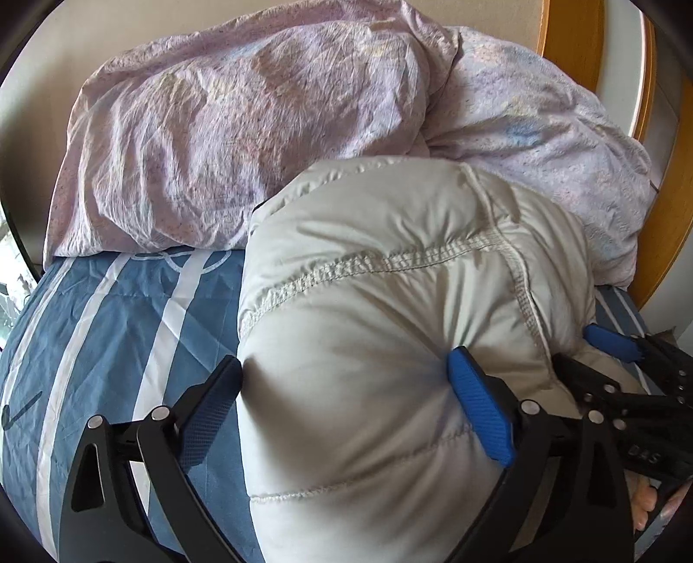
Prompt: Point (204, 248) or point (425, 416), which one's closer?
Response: point (425, 416)

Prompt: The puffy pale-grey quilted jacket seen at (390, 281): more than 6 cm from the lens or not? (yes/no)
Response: yes

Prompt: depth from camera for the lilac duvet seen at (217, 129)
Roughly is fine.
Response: 21 cm

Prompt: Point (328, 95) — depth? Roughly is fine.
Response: 22 cm

